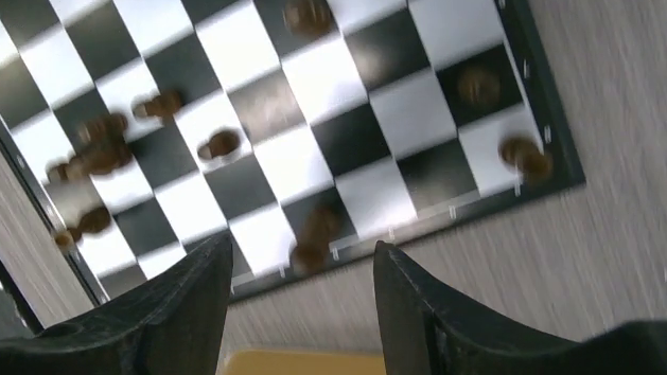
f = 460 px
(1) Is the dark pawn seen at (523, 155) left or right of the gripper, and by how much?
Solution: Right: 9 centimetres.
(2) Forward gap along the gripper's pointing direction between gripper tips and the dark pawn seen at (523, 155)?
Solution: 5 centimetres.
